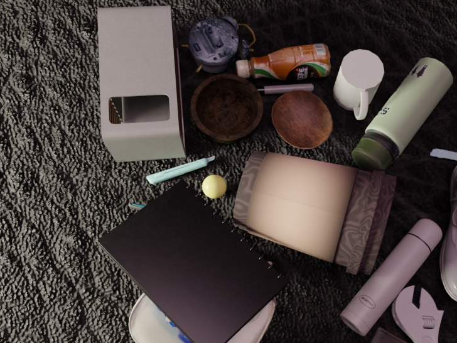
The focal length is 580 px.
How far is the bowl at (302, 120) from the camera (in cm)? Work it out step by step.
Opposite edges: (271, 120), (332, 120)
Physical span across the view: about 10.8 cm
Span in pixels = 332 - 271 = 61 px
Depth = focal length * physical span / span in pixels = 580 * 10.8 / 61 = 102.7 cm
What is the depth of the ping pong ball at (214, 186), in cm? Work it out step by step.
Opposite edges: (201, 186), (227, 186)
Physical span across the view: about 4.3 cm
Span in pixels = 227 - 201 = 26 px
Depth = focal length * physical span / span in pixels = 580 * 4.3 / 26 = 95.9 cm
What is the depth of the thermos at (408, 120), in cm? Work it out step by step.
Opposite edges: (442, 62), (363, 169)
Physical span across the view: about 23.6 cm
Span in pixels = sqrt((442 - 363)^2 + (169 - 62)^2) = 133 px
Depth = focal length * physical span / span in pixels = 580 * 23.6 / 133 = 102.9 cm
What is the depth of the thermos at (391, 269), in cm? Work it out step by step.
Opposite edges: (435, 222), (349, 328)
Physical span across the view: about 22.6 cm
Span in pixels = sqrt((435 - 349)^2 + (328 - 222)^2) = 136 px
Depth = focal length * physical span / span in pixels = 580 * 22.6 / 136 = 96.4 cm
